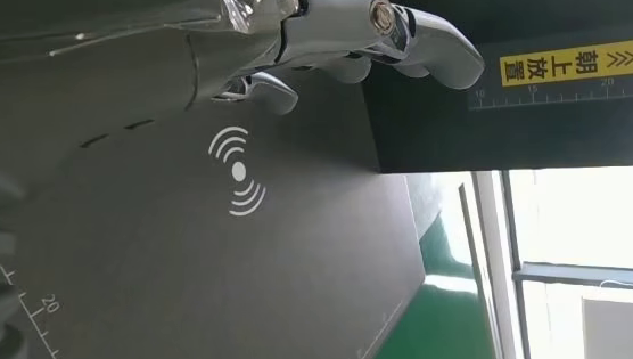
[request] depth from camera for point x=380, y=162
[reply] around 43.7 centimeters
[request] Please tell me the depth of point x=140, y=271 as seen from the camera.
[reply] around 22.7 centimeters
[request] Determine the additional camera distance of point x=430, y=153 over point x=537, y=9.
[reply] around 8.7 centimeters
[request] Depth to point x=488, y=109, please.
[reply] around 35.6 centimeters
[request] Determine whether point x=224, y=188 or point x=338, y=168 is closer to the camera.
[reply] point x=224, y=188
